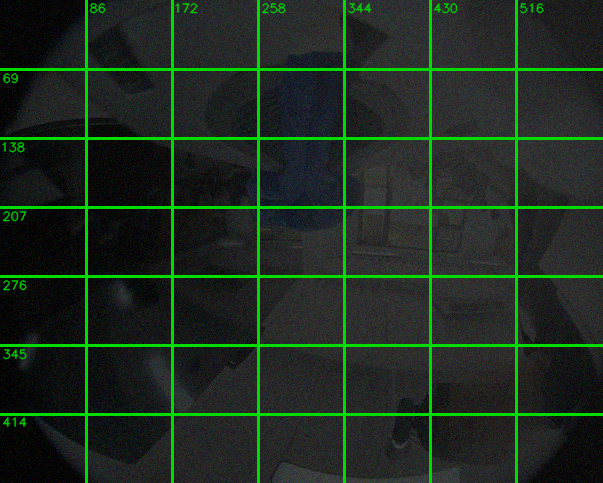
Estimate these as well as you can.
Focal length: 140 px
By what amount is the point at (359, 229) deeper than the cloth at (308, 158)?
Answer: 375.6 centimetres
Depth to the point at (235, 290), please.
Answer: 42.2 centimetres
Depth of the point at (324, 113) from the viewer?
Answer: 8.3 centimetres
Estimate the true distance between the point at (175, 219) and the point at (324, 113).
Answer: 33.9 centimetres
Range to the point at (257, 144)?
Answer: 7.0 centimetres
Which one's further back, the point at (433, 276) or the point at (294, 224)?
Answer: the point at (433, 276)
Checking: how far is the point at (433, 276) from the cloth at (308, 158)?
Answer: 381.1 centimetres
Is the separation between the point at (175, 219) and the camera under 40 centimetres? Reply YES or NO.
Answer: YES
